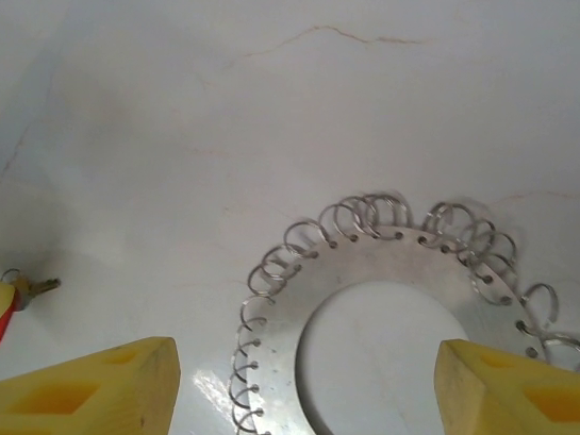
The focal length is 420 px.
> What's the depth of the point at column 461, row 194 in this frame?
roughly 8.0 inches
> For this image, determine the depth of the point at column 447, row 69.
roughly 8.7 inches
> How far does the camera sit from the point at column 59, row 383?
roughly 2.9 inches
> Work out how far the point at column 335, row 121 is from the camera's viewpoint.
roughly 9.6 inches
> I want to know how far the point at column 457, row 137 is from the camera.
roughly 8.3 inches
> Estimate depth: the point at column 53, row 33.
roughly 15.4 inches
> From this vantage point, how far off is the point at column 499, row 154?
roughly 7.9 inches
